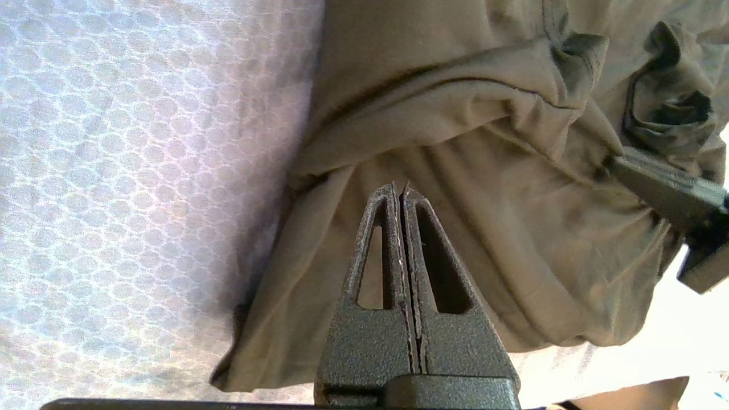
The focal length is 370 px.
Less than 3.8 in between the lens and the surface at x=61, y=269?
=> No.
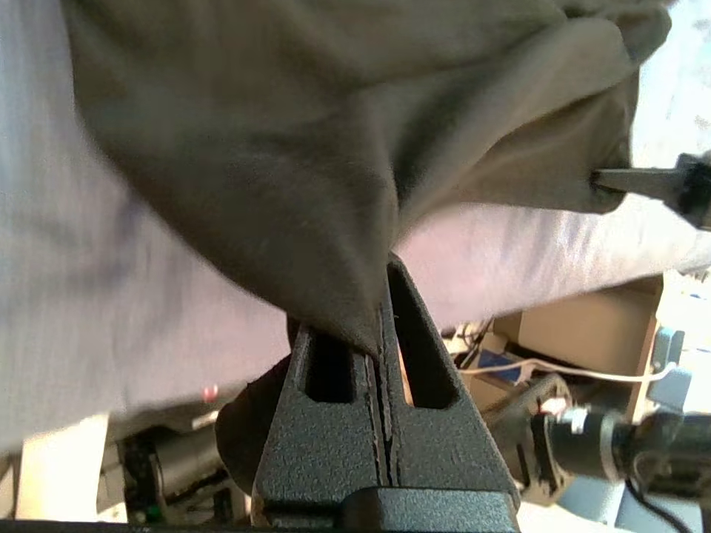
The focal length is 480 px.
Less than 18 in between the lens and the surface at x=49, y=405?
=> Yes.
